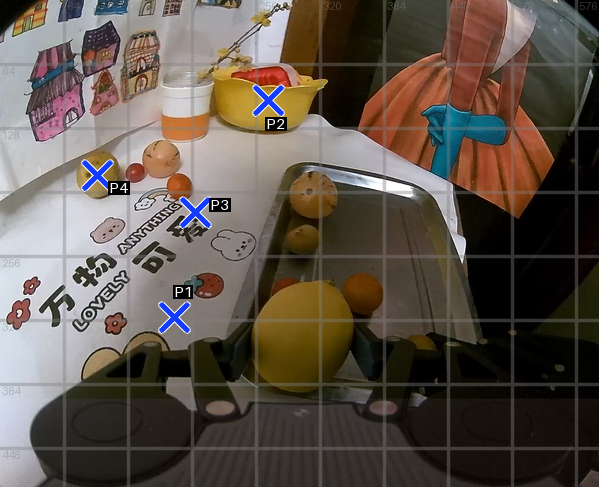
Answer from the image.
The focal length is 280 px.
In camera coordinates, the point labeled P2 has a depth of 0.38 metres.
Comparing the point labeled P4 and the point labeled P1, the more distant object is the point labeled P4.
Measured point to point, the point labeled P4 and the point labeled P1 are 0.19 metres apart.
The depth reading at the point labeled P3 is 0.27 metres.
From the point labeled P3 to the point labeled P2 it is 0.23 metres.
